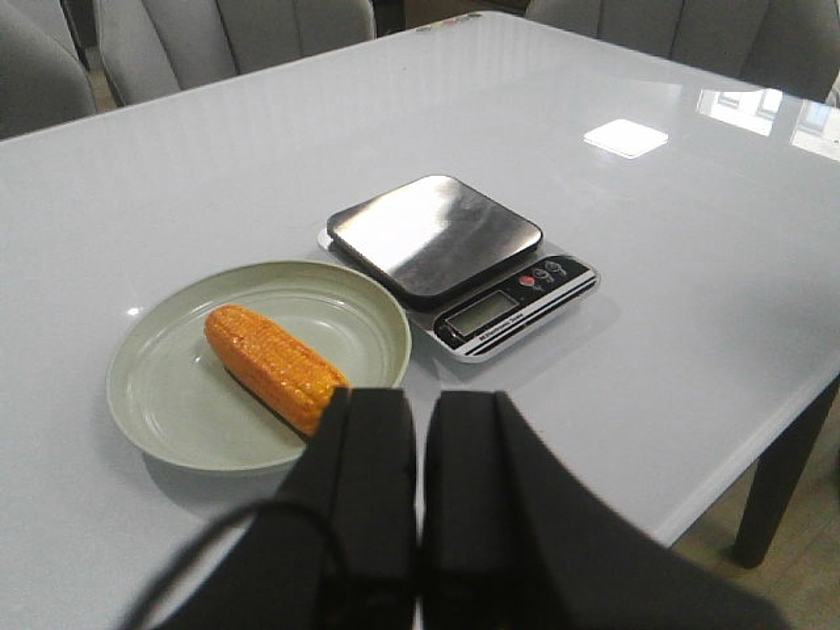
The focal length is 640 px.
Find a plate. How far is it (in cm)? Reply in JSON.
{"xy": [176, 403], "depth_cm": 42.3}
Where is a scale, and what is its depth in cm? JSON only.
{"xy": [474, 274], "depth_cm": 47.8}
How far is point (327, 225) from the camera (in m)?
0.54
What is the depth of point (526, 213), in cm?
61.9
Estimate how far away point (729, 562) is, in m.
1.16
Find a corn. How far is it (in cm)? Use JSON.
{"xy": [284, 373], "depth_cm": 39.1}
